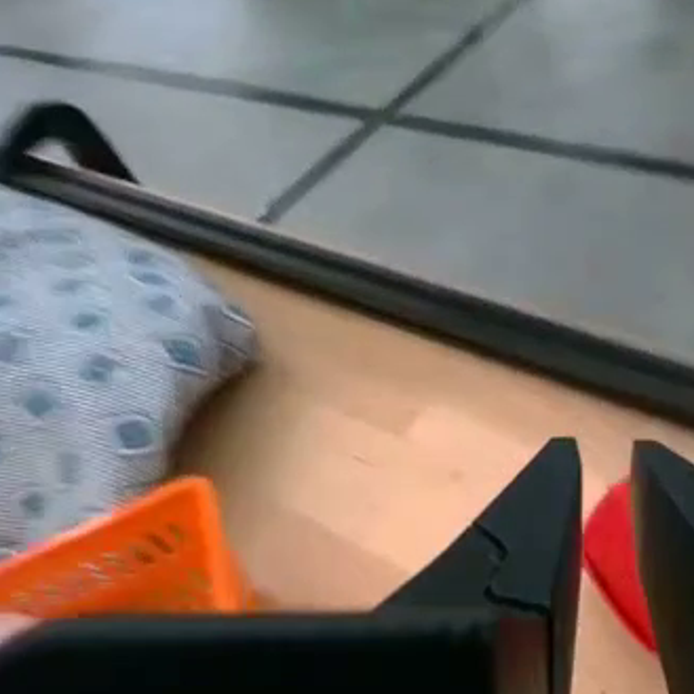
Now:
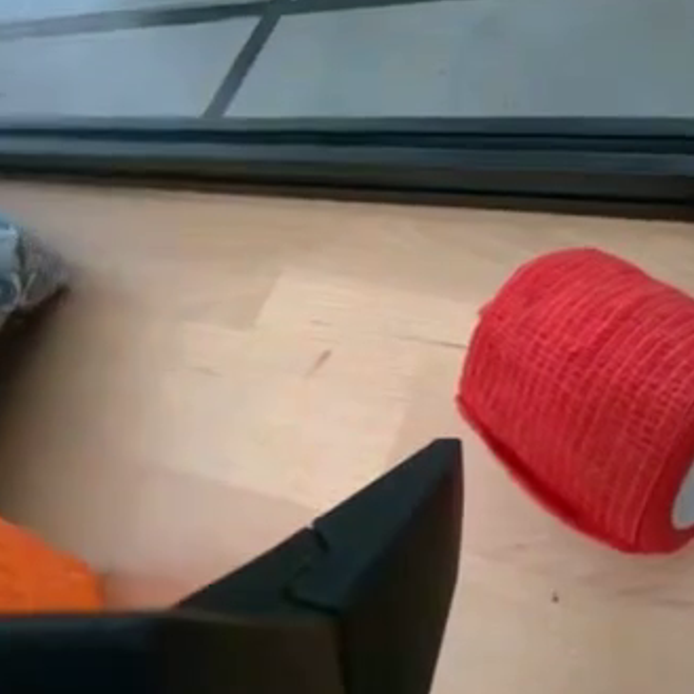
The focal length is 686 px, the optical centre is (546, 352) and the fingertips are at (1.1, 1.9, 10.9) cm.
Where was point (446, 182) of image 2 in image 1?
[564, 368]
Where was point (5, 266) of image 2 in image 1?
[238, 346]
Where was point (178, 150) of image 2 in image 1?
[354, 283]
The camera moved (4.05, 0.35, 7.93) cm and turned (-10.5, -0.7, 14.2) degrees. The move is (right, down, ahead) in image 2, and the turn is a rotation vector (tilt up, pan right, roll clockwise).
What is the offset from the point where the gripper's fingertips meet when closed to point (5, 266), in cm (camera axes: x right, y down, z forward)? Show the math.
Match in image 1: (238, 346)
Lens distortion: small
Corrected for the turn = (238, 346) rotated by (10.5, 0.7, -14.2) degrees = (238, 296)
Disparity in x = 238 - 5 = 233 px
Pixels from centre = 238 - 546 = -308 px
Depth = (focal length · move right - pixels from centre · move ahead) / disparity = (686 · 4.05 - (-308) · 7.93) / 233 = (2778.3 - (-2442.44)) / 233 = 5220.74 / 233 = 22.4 cm
Right of the camera ≈ -17.9 cm
Down from the camera ≈ -2.8 cm
From the fingertips = (right, down, depth) - fingertips = (-17.9, -2.8, 22.4) - (1.1, 1.9, 10.9) = (-19.0, -4.7, 11.5) cm
If I closed now, would that point be between the fingertips? no
